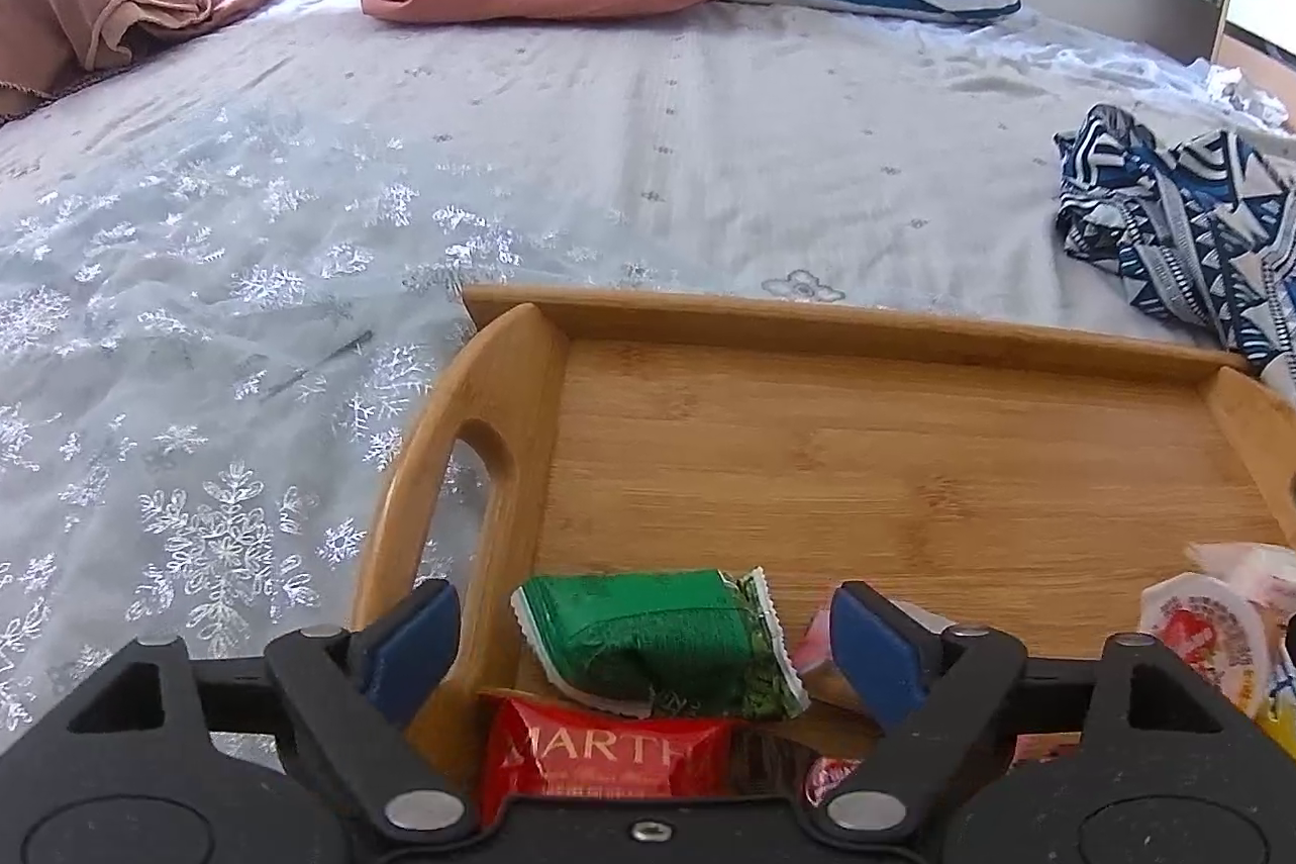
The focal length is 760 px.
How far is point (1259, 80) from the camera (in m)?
0.968
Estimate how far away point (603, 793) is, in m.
0.129
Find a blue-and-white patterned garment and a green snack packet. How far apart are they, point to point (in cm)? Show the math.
Blue-and-white patterned garment: pixel (1212, 245), depth ≈ 32.3 cm
Green snack packet: pixel (640, 641), depth ≈ 16.2 cm
Offset across the image ≈ 34.2 cm
Depth offset = 32.3 − 16.2 = 16.1 cm
Straight-line distance = √(offset across the image² + depth offset²) = √(34.2² + 16.1²) = 37.8 cm
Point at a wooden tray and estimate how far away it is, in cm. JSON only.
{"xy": [1016, 477], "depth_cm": 24.8}
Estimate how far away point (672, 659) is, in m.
0.162
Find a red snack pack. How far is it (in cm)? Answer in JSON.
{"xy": [556, 751], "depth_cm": 13.9}
